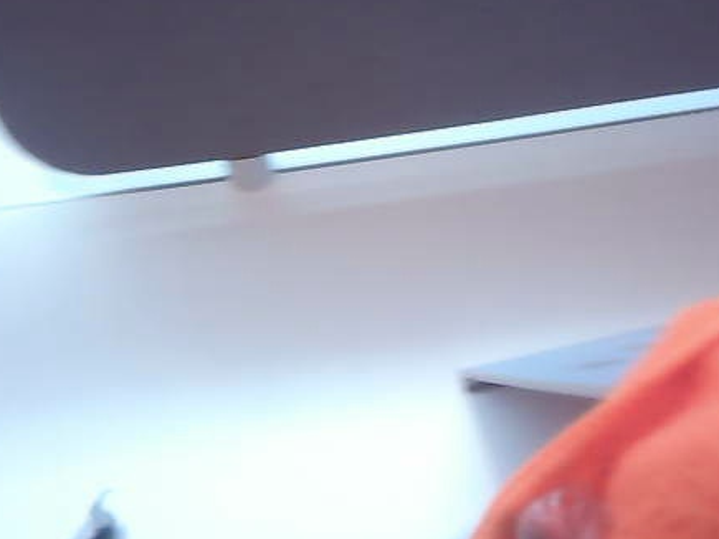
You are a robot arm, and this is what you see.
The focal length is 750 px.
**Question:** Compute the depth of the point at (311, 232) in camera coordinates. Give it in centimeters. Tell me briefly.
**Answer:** About 36.2 centimetres from the camera.

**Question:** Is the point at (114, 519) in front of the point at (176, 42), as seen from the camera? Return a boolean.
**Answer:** true

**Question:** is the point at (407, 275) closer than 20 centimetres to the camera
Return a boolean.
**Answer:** false

